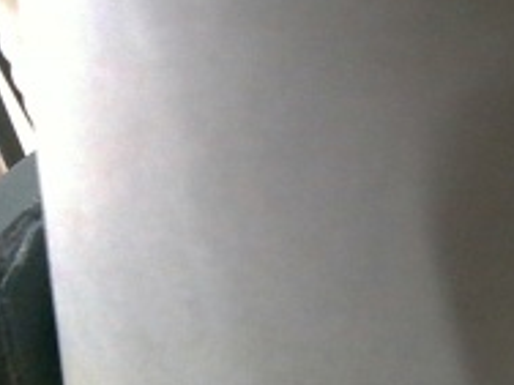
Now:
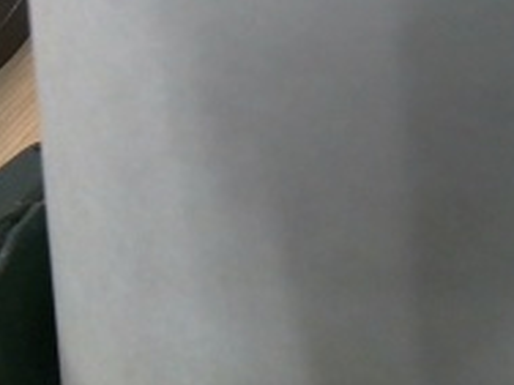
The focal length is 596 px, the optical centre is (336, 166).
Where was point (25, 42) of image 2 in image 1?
hidden
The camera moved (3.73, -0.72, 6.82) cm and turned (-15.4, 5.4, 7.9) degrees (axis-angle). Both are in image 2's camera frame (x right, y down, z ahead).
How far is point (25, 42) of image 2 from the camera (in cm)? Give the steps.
In image 1: hidden, so can't triangulate
Estimated depth ≈ 19.8 cm
